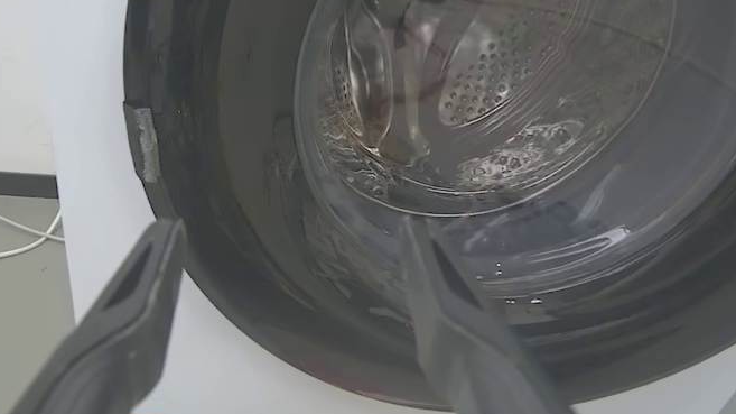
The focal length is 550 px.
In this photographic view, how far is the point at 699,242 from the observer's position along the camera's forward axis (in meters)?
0.417

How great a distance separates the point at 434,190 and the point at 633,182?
0.149 m

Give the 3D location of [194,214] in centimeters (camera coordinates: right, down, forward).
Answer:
(-11.1, 0.5, 34.1)

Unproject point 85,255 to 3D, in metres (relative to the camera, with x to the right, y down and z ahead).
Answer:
(-0.209, 0.036, 0.385)

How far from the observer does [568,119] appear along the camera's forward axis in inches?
16.83

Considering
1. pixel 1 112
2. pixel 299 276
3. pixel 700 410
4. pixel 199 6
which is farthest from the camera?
pixel 1 112

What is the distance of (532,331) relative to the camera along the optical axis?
44.3 centimetres

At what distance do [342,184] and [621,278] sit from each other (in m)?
0.223

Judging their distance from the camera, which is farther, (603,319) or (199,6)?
(603,319)

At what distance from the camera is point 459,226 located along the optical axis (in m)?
0.450

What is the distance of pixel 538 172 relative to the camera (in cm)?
44.6

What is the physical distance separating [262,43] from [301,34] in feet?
0.082

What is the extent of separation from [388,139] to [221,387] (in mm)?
265

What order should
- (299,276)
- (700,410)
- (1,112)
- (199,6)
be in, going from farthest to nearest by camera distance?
1. (1,112)
2. (700,410)
3. (299,276)
4. (199,6)

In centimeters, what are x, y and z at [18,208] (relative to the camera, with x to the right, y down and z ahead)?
(-67.1, 0.2, 98.1)

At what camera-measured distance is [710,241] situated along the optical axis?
415 mm

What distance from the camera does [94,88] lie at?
12.39 inches

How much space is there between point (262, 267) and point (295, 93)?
12.3 cm

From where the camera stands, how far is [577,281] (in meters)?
0.444

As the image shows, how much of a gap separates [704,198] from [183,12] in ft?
1.214

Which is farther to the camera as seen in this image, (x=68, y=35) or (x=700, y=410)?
(x=700, y=410)

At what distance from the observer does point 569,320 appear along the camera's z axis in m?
0.443

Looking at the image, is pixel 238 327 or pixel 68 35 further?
pixel 238 327
